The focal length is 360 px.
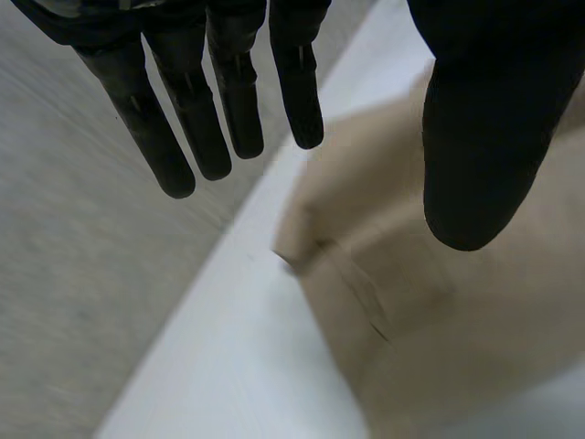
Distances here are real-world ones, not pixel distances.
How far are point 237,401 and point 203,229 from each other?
33.1cm

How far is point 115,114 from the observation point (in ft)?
1.641

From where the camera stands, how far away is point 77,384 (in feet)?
1.457

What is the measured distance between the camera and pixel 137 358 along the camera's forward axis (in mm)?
483

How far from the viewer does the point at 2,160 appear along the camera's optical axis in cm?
42.6

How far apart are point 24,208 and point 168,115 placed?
0.746ft

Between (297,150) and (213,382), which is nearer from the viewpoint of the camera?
(213,382)

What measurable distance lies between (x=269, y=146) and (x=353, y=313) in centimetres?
45.6

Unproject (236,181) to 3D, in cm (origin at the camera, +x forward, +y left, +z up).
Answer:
(59.0, 9.4, 6.7)

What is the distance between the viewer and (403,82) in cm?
38.8

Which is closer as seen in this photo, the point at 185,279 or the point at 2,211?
the point at 2,211

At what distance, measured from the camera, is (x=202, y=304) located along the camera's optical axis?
17.63 inches

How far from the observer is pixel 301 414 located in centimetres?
20.2

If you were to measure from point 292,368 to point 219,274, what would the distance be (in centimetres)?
25.2

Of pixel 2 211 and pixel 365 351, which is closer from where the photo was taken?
pixel 365 351

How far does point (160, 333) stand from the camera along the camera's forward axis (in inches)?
19.77

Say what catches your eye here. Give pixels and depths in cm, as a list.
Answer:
- cloth (411, 310): 19.2 cm

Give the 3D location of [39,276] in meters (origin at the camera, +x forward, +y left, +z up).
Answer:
(0.435, 0.310, -0.066)
